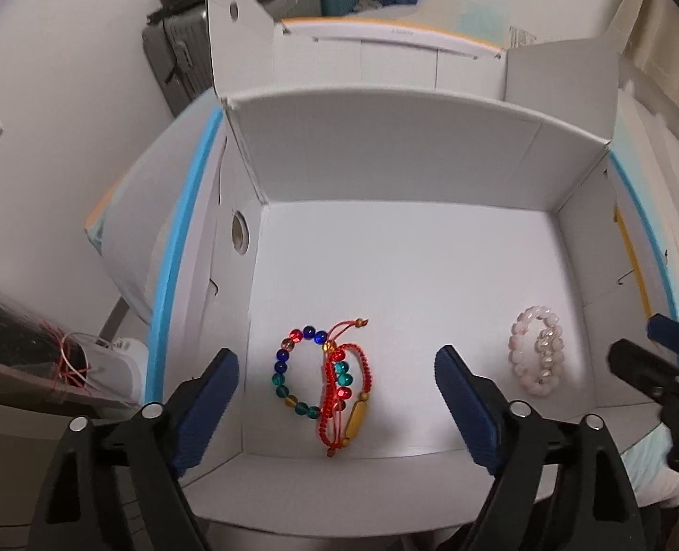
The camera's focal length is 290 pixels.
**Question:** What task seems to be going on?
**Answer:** Picking up or sorting bracelets

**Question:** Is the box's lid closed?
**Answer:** No, it's open.

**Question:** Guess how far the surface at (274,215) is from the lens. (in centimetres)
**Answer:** About 26.5 cm.

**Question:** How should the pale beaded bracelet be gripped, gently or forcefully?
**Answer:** Gently

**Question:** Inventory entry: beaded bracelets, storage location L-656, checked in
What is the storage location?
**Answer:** L-656

